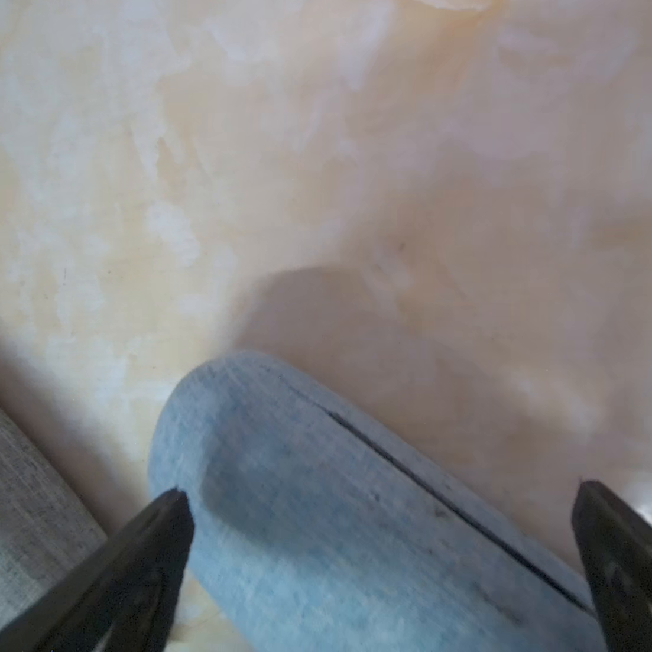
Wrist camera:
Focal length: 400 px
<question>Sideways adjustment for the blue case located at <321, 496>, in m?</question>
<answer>Approximately 0.017 metres left.</answer>
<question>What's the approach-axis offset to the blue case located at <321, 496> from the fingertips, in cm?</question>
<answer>0.5 centimetres.</answer>
